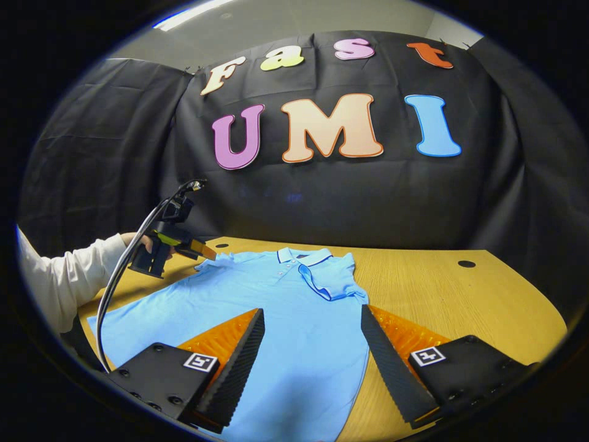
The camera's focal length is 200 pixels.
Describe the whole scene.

A light blue collared shirt lies on a light wooden table, with two gripper fingers reaching in from the bottom of the view. On the left, a person in a light-colored sleeve holds a black device with a cable. Behind the table hangs a dark cloth with large colorful letters on it.

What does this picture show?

A shirt is spread out on a wooden table between a gripper in the foreground and a hand holding another device on the left, with colorful letters on a black backdrop behind.

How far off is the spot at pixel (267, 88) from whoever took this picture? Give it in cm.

about 66.6 cm

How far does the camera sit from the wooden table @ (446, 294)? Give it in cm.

about 27.7 cm

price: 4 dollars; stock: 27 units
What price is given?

The price given is 4 dollars.

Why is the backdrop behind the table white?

The backdrop isn't white; it is black.

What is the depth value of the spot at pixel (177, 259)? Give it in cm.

about 56.5 cm

